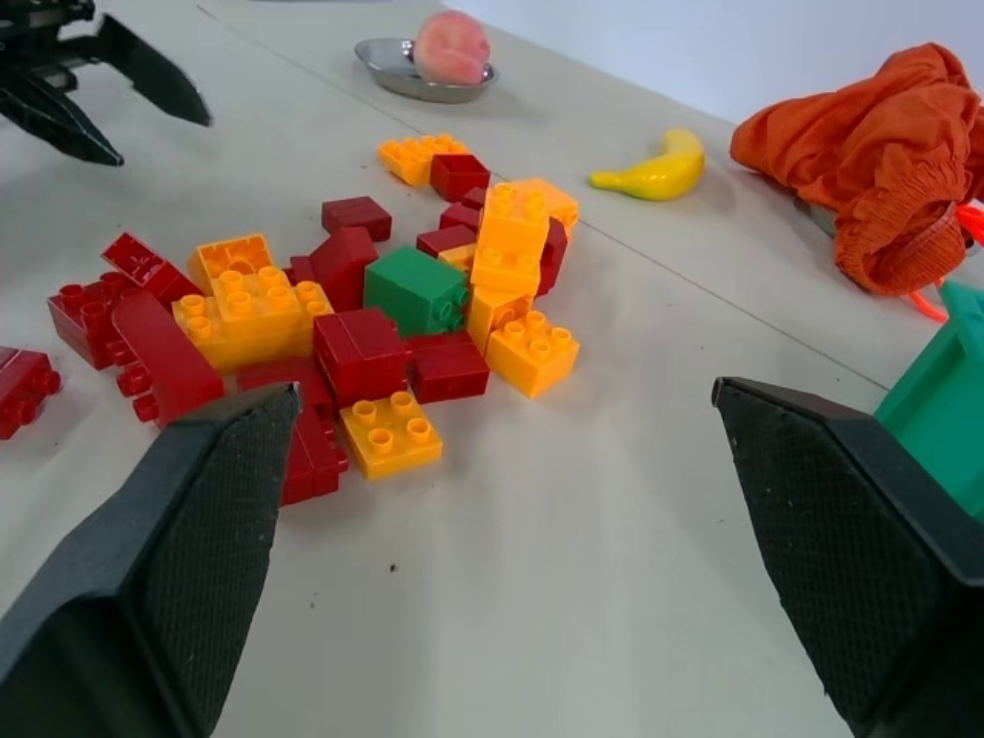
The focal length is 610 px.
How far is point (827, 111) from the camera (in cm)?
48.2
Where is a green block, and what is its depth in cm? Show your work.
Pixel: (415, 288)
Edges: (365, 273), (463, 317)
Apparent span = sqrt((463 - 365)**2 + (317 - 273)**2) = 107 px
True span ~ 5.0 cm
Distance from the camera = focal length * true span / apparent span = 610 * 5.0 / 107 = 28.5 cm
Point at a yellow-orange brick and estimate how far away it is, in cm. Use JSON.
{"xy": [408, 157], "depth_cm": 40.6}
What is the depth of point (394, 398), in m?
0.244
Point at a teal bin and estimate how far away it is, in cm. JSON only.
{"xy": [930, 411], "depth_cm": 27.0}
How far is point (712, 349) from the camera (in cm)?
33.7
